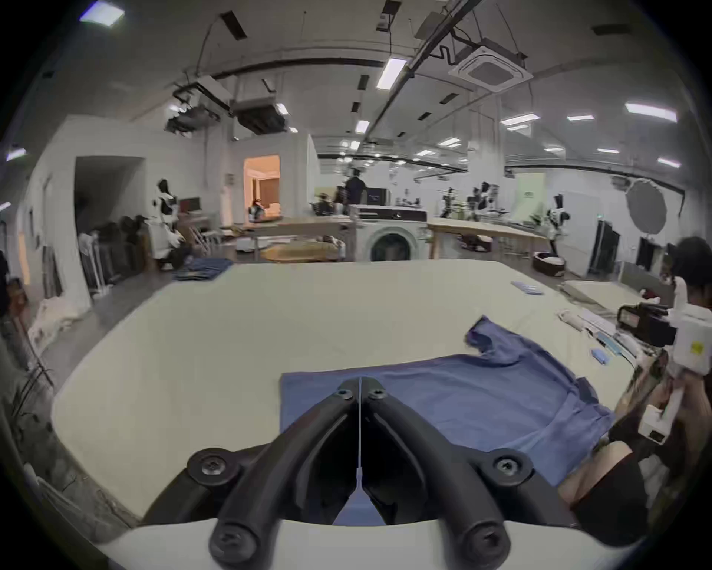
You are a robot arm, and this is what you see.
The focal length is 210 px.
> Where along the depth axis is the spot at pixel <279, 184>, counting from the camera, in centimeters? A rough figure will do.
roughly 546 cm
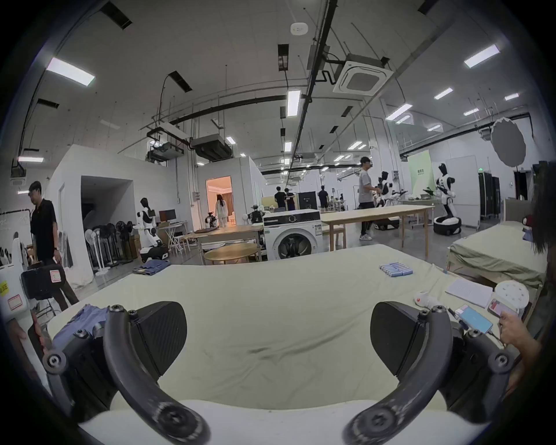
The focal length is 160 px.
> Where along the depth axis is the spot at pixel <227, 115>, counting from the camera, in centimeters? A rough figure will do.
roughly 602 cm
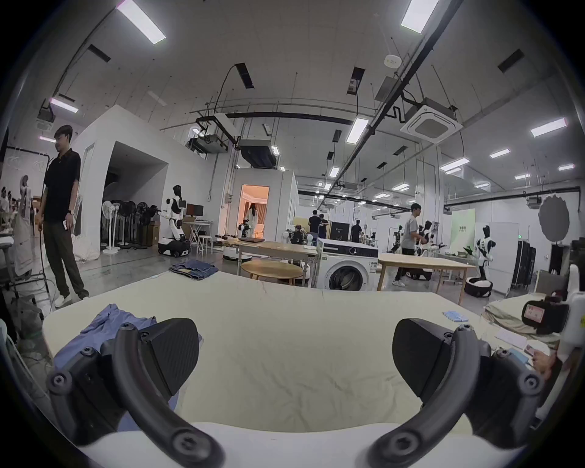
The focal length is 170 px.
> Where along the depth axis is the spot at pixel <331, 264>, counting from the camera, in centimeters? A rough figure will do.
roughly 160 cm
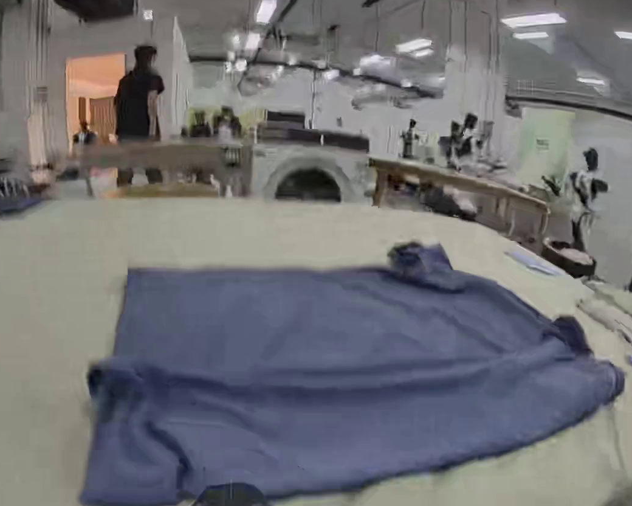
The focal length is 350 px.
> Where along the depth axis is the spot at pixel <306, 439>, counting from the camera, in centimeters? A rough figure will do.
roughly 22 cm
